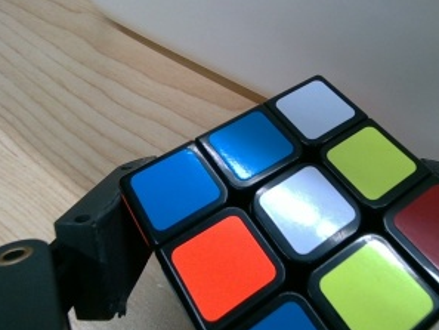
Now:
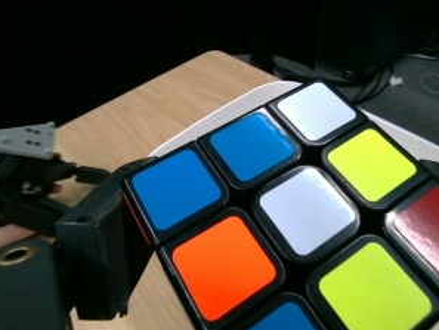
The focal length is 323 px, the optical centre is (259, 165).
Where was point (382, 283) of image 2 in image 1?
moved
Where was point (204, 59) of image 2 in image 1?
out of view
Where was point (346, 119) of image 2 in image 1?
moved
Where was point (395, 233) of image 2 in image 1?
moved
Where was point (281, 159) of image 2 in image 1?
moved
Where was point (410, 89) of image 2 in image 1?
out of view
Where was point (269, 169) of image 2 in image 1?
moved
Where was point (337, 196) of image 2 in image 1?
moved
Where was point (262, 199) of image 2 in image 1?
moved
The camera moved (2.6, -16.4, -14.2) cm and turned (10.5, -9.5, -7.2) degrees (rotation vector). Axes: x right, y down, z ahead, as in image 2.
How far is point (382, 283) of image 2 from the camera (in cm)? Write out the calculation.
In image 1: it moved, so can't triangulate
Depth by eye ≈ 6.2 cm
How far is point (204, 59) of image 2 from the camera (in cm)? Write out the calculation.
In image 1: out of view, so can't triangulate
Depth by eye ≈ 65.4 cm
